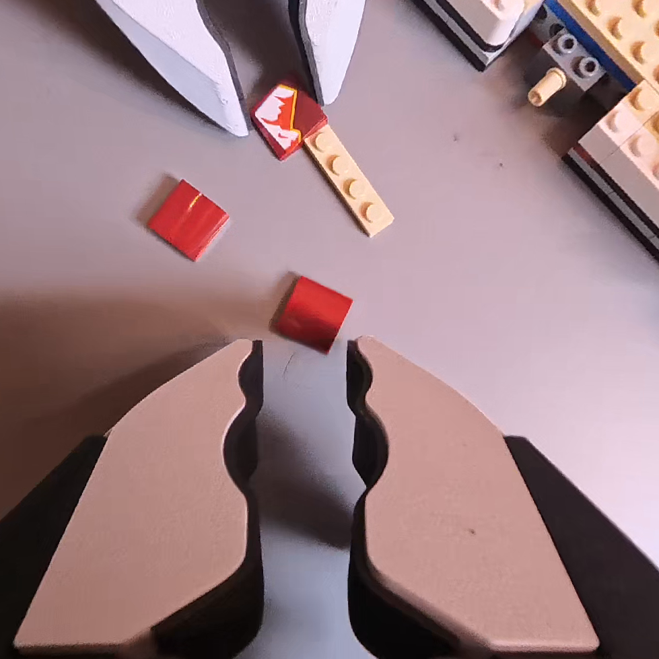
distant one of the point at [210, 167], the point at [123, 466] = The point at [210, 167].
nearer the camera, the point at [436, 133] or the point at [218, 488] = The point at [218, 488].
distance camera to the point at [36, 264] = 6.1 inches.
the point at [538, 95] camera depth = 6.0 inches.
